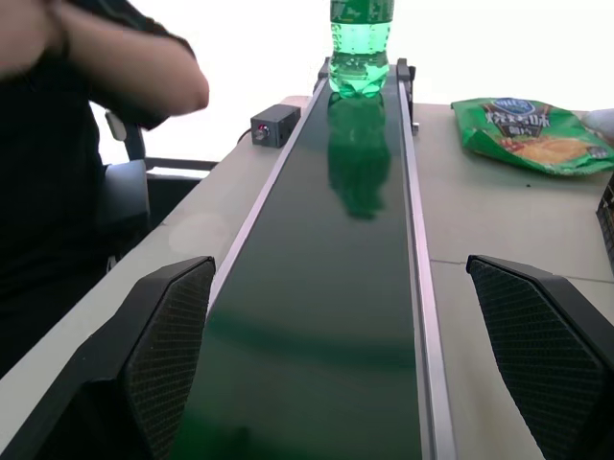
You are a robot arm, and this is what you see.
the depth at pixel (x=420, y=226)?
0.194 meters
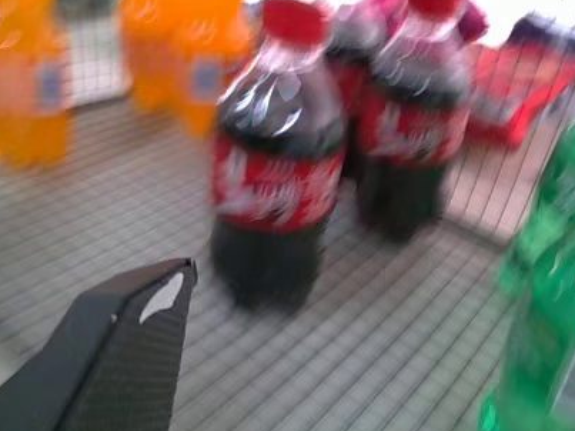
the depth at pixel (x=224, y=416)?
0.247 meters
